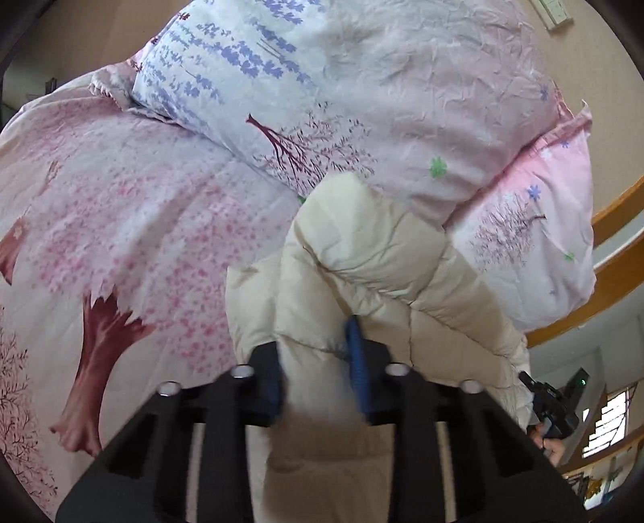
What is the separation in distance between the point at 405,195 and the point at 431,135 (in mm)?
63

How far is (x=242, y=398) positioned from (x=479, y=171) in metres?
0.303

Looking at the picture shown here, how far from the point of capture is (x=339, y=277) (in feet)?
0.439

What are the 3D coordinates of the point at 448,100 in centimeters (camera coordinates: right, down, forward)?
(11.4, -14.4, 16.4)

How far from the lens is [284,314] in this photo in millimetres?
107

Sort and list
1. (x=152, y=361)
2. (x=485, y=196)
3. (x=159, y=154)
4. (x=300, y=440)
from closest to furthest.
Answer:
1. (x=300, y=440)
2. (x=152, y=361)
3. (x=159, y=154)
4. (x=485, y=196)

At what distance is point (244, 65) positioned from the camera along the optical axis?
135 mm

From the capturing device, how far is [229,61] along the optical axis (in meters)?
0.132

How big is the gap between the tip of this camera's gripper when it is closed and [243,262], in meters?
0.076

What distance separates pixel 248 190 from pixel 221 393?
176 mm

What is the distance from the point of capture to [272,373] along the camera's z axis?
3.21 inches

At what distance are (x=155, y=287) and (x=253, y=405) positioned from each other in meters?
0.098

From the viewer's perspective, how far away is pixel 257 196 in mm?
206

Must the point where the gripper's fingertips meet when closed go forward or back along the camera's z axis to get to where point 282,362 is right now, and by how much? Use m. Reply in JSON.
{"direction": "back", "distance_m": 0.041}

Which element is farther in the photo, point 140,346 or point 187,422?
point 140,346

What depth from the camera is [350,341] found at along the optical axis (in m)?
0.105

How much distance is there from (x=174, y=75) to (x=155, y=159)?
7.6 centimetres

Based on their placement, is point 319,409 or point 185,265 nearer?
point 319,409

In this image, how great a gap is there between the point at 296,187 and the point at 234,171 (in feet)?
0.192

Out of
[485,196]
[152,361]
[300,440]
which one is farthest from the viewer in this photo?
[485,196]

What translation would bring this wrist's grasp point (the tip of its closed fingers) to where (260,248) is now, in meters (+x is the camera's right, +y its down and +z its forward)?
(-0.046, -0.045, 0.054)

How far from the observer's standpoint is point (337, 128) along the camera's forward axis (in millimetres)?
173

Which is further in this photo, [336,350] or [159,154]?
[159,154]

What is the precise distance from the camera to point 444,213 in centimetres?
26.6

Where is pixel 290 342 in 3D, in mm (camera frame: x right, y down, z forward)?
(-13, 33, 98)

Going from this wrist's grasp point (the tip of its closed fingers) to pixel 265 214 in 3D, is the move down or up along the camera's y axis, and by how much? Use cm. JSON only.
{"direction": "up", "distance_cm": 7.4}

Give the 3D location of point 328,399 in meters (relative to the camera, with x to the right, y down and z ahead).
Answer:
(0.003, 0.056, 0.090)
